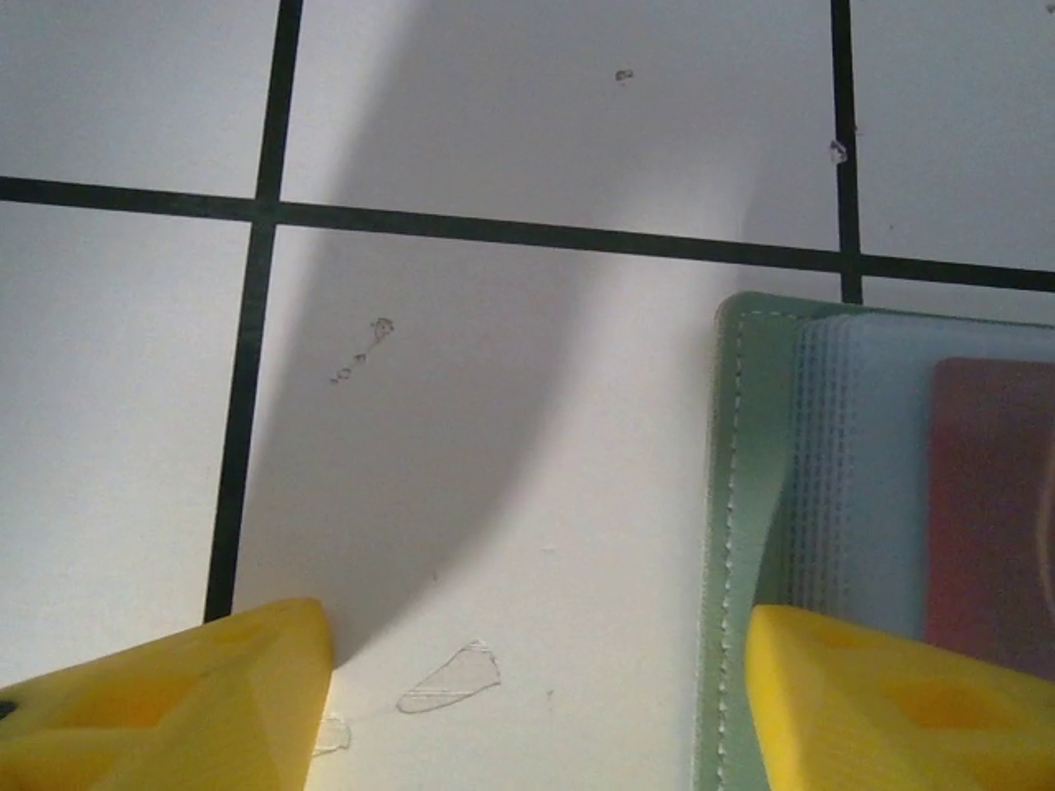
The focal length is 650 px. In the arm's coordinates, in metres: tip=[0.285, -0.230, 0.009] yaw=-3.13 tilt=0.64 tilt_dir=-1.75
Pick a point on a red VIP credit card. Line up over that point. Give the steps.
Red VIP credit card: pixel (991, 519)
Going straight down, the gripper lands at: (529, 630)
Gap right in the picture ≈ 0.067 m
Gap up in the picture ≈ 0.016 m
Picture right, in the arm's axes = (cos(yaw), sin(yaw)) = (cos(-3.13), sin(-3.13)) = (-1.000, -0.012)
Picture up, in the arm's axes = (-sin(yaw), cos(yaw)) = (0.012, -1.000)
Move = gap right × picture right + gap up × picture up = 0.067 × (-1.000, -0.012) + 0.016 × (0.012, -1.000) = (-0.067, -0.017) m
New position = tip + move = (0.285, -0.230) + (-0.067, -0.017) = (0.218, -0.247) m
Length of the move = √((-0.067)² + (-0.017)²) = 0.069 m
Lined up before moving (within 0.02 m)? 0.069 ≥ 0.02, so no
